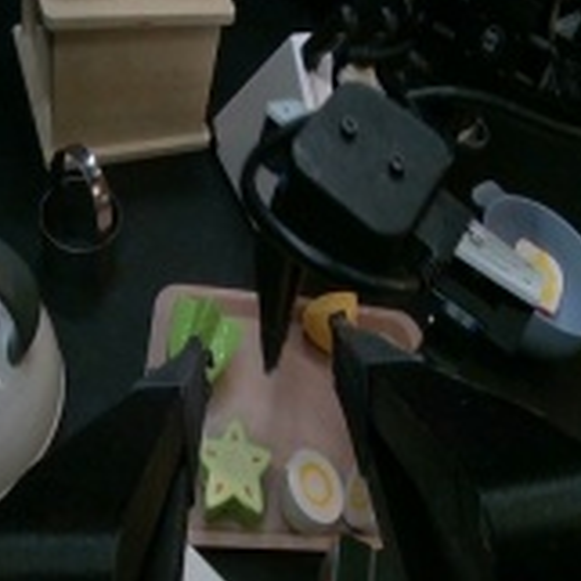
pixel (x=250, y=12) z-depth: 666 millimetres
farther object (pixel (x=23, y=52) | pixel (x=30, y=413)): pixel (x=23, y=52)
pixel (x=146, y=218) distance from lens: 464 millimetres
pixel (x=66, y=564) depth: 69 millimetres
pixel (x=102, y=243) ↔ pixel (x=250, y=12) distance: 360 millimetres
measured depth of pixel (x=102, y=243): 397 millimetres
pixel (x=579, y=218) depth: 654 millimetres
